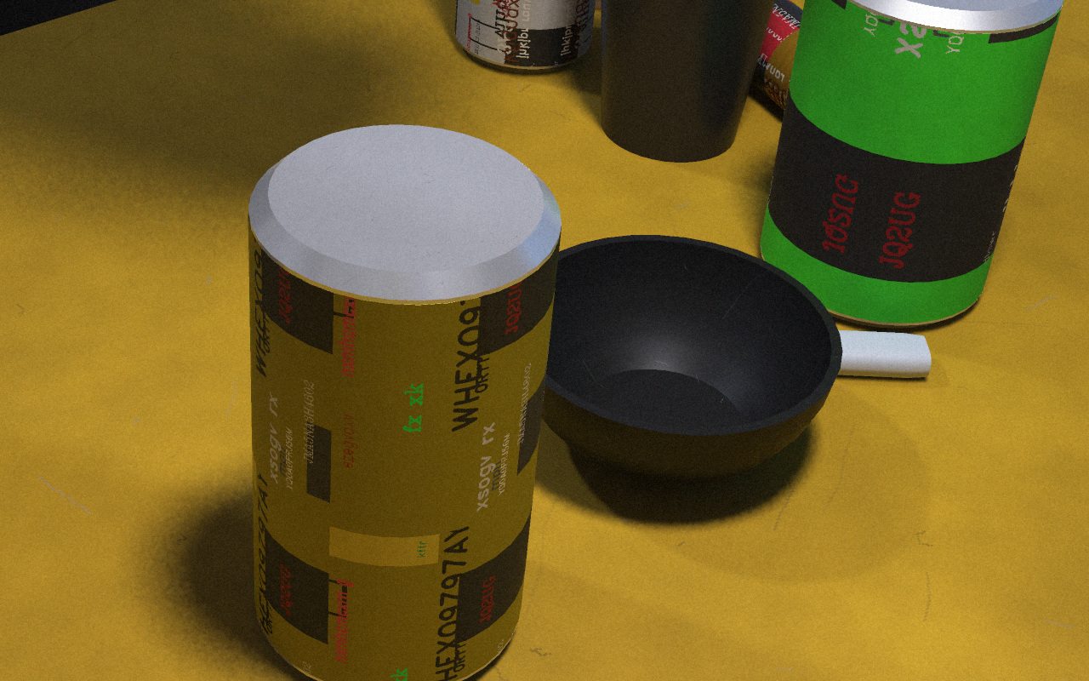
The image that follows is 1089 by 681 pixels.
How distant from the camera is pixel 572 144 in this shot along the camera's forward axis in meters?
0.64

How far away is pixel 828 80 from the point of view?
52.9 cm

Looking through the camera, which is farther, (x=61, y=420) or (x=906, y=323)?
(x=906, y=323)

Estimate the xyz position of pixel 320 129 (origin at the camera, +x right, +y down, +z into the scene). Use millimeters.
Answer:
(-79, -74, 637)

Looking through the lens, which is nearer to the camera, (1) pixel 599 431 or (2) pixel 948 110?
(1) pixel 599 431

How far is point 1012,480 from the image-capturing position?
1.680ft

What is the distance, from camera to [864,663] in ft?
1.48

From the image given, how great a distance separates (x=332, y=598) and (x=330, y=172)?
0.10 metres

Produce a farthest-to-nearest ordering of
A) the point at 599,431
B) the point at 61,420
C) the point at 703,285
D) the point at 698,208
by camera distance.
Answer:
the point at 698,208
the point at 703,285
the point at 61,420
the point at 599,431

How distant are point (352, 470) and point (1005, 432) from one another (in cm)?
23.0

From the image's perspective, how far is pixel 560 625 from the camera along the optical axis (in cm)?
45.1

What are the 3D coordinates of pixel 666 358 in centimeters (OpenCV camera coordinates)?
(3.6, 0.5, 53.4)

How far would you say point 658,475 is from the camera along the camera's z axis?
475mm

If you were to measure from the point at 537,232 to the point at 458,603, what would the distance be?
0.09 metres

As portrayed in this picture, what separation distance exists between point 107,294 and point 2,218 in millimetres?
55

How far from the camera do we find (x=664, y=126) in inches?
24.77

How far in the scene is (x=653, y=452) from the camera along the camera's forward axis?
0.46 meters
